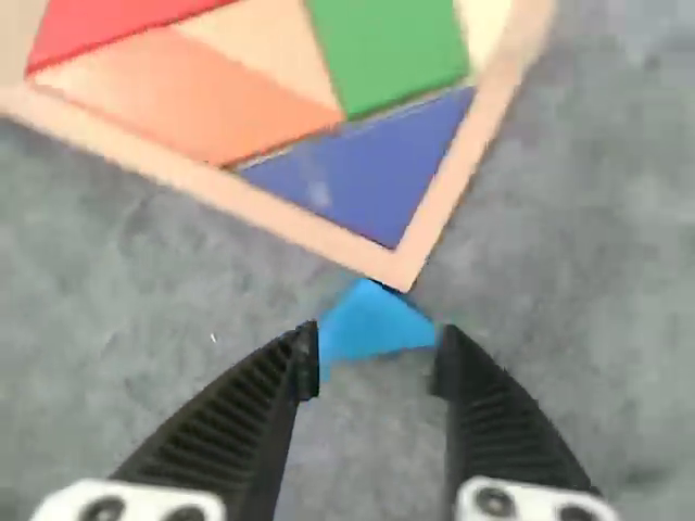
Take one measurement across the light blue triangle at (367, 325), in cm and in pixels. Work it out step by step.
True size ~ 2.3 cm
Edges: (354, 282), (377, 354)
Size in the image = sqrt((377 - 354)**2 + (354 - 282)**2) = 76 px
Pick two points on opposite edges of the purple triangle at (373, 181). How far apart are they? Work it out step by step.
True size ~ 3.6 cm
Edges: (352, 124), (398, 244)
Size in the image = sqrt((398 - 352)**2 + (244 - 124)**2) = 129 px
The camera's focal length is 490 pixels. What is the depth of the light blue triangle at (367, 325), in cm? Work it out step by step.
Depth = focal length * true size / size in the image = 490 * 2.3 / 76 = 14.8 cm
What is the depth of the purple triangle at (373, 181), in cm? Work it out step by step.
Depth = focal length * true size / size in the image = 490 * 3.6 / 129 = 13.7 cm
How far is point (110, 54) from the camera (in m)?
0.121
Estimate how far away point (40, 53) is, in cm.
11.9
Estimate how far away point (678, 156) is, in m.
0.154
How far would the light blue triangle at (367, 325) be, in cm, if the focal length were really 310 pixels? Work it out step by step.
Depth = focal length * true size / size in the image = 310 * 2.3 / 76 = 9.4 cm
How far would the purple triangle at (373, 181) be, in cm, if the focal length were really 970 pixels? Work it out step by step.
Depth = focal length * true size / size in the image = 970 * 3.6 / 129 = 27.1 cm
